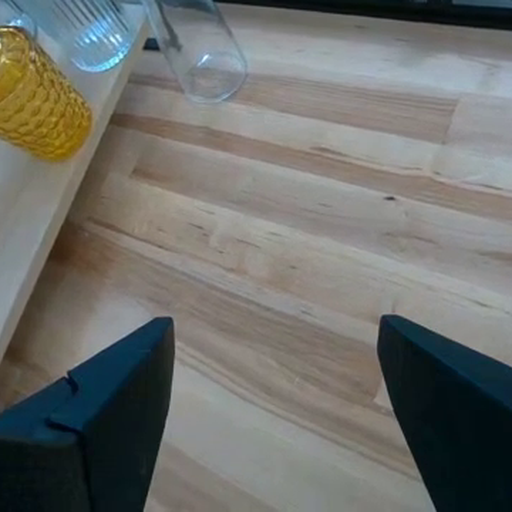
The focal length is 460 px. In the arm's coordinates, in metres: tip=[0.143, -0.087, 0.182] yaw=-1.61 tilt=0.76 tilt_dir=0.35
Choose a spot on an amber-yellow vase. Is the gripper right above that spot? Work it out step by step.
Amber-yellow vase: pixel (10, 93)
Going straight down, the gripper lands at: (366, 383)
Gap right in the picture ≈ -0.193 m
Gap up in the picture ≈ 0.176 m
Picture right, in the arm's axes = (cos(yaw), sin(yaw)) = (cos(-1.61), sin(-1.61)) = (-0.039, -0.999)
Picture up, in the arm's axes = (-sin(yaw), cos(yaw)) = (0.999, -0.039)
Move = gap right * picture right + gap up * picture up = -0.193 * (-0.039, -0.999) + 0.176 * (0.999, -0.039) = (0.183, 0.186) m
Target = tip + move = (0.143, -0.087) + (0.183, 0.186) = (0.326, 0.099) m
Distance to move = sqrt(0.183^2 + 0.186^2) = 0.261 m
Lined up (within 0.02 m)? 0.261 >= 0.02, so no
